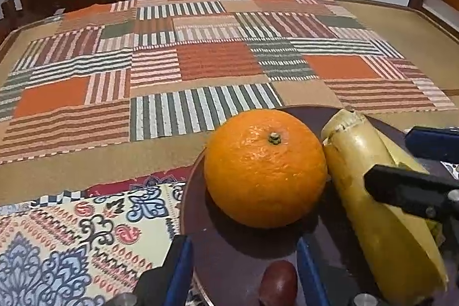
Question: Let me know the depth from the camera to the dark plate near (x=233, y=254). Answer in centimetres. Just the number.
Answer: 16.0

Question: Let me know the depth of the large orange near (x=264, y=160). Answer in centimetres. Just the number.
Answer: 14.5

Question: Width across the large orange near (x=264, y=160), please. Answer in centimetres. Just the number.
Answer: 6.3

